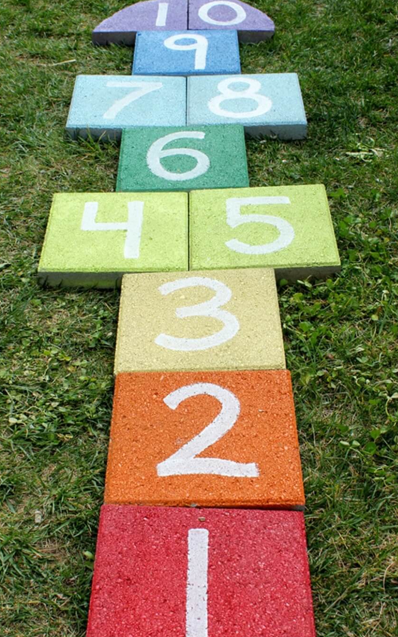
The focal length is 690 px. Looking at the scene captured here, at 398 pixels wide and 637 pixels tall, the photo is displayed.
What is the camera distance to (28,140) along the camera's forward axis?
360cm

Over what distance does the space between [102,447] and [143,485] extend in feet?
0.96

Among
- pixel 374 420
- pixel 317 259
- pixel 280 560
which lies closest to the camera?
pixel 280 560

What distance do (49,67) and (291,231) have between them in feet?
6.68

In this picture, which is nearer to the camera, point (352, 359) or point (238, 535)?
point (238, 535)

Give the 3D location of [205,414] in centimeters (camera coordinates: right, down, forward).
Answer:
(2, 32, 230)

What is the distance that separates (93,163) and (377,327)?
5.51 ft

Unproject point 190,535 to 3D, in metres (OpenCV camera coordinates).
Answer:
(-0.03, 0.63, 1.99)

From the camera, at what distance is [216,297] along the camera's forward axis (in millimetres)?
2711

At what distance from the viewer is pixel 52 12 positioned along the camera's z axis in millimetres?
4558

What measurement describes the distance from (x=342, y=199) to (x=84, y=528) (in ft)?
6.38

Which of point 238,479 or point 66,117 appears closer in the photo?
point 238,479

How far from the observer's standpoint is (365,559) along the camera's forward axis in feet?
6.77

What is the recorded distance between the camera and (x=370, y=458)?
2297mm

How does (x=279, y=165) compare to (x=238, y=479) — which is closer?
(x=238, y=479)

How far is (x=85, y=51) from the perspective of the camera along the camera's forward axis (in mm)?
4275

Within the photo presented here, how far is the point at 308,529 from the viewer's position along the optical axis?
84.0 inches

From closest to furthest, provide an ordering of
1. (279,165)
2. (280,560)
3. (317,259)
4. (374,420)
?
(280,560), (374,420), (317,259), (279,165)

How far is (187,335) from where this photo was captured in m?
2.57

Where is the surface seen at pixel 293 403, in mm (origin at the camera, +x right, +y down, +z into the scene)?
(323, 293, 2354)

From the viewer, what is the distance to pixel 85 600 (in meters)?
1.99

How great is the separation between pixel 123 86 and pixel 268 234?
149cm

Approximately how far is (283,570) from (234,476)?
0.33 meters
